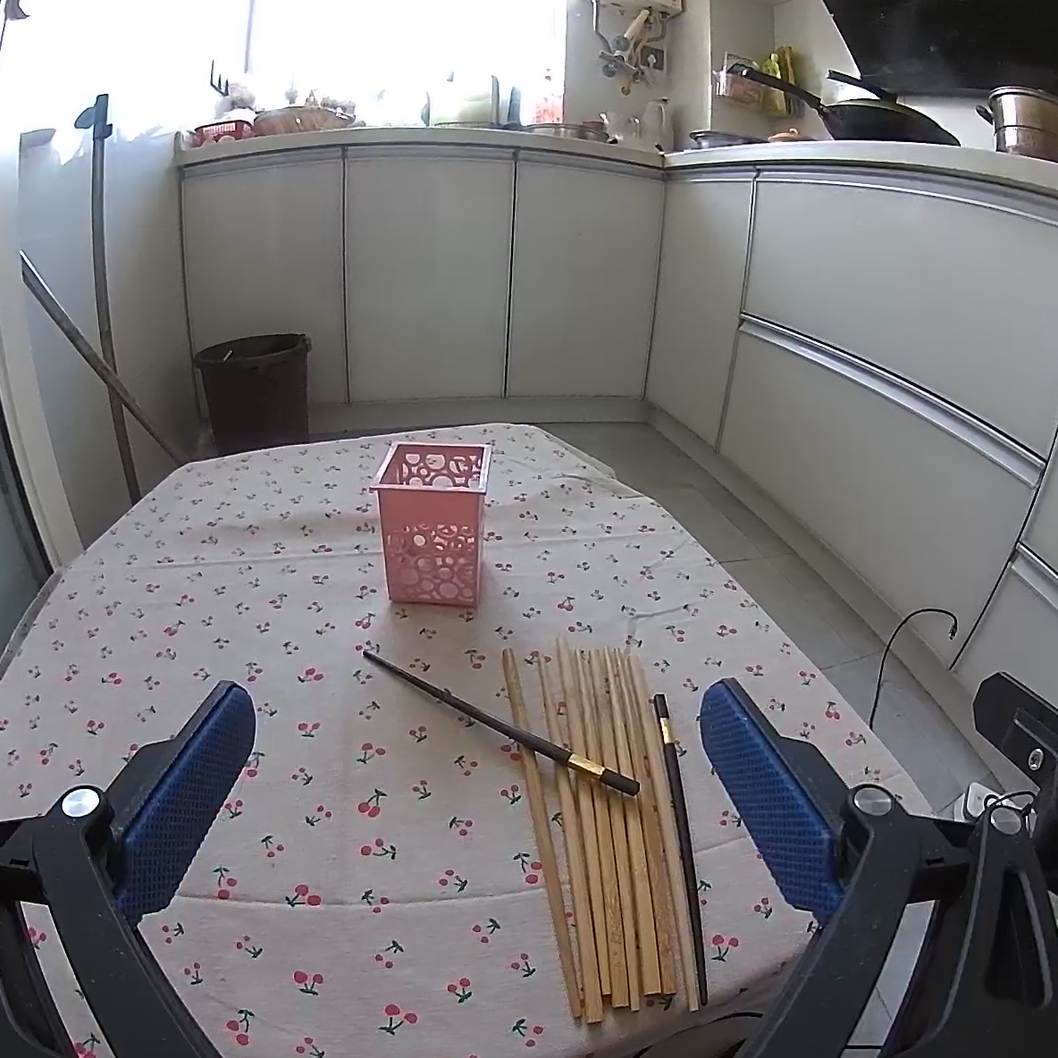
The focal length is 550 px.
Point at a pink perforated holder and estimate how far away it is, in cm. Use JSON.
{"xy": [428, 489], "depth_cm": 36.1}
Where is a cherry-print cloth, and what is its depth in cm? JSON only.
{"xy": [354, 928], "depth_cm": 20.2}
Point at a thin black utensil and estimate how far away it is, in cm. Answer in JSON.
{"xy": [517, 734], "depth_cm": 30.2}
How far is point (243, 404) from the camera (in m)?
1.020
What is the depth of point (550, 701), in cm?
33.2
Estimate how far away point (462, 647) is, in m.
0.377
